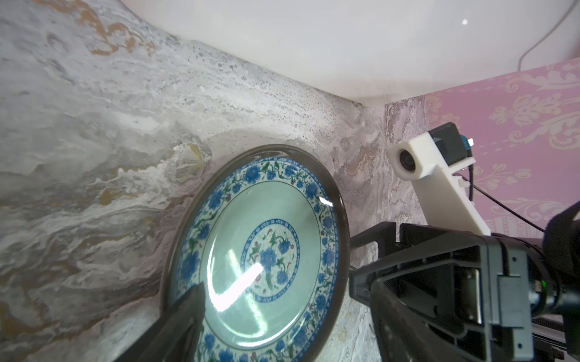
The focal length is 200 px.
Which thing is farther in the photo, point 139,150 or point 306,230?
point 306,230

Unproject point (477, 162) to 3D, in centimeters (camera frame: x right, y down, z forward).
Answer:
(45.4, -3.4, 48.6)

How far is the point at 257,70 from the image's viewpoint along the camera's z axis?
0.496ft

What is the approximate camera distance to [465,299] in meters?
0.123

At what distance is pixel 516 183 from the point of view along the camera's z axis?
456 mm

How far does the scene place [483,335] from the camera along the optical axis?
11.3 cm

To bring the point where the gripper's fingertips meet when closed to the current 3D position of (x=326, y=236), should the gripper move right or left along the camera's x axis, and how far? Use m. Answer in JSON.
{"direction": "right", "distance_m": 0.034}

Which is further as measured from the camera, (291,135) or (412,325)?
(291,135)

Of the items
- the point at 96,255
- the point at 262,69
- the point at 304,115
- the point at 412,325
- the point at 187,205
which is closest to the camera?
the point at 412,325

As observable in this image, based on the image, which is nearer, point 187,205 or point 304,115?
point 187,205

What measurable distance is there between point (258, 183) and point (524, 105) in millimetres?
572

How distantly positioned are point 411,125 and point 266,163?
355 mm

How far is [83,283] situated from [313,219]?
0.464 ft

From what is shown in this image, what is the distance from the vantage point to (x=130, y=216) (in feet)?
0.319

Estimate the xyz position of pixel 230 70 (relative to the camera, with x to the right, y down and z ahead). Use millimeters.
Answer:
(-39, -68, 136)

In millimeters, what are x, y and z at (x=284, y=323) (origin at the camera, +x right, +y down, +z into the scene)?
(-3, 101, 151)

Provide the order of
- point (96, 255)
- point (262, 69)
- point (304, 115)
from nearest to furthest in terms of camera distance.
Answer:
point (96, 255)
point (262, 69)
point (304, 115)

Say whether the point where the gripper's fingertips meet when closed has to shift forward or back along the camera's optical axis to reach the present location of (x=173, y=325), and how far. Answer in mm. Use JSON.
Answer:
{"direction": "back", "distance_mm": 24}

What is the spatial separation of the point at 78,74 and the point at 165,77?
1.35 inches

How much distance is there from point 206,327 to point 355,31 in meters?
0.170

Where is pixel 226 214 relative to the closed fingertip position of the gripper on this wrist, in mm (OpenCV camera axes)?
(-38, -30, 28)

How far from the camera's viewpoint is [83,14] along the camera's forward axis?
0.295 ft

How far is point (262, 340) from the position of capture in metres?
0.137

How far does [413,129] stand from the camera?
1.256 feet

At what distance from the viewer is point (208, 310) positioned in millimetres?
114

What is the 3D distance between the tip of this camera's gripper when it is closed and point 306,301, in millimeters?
86

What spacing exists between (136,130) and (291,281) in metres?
0.138
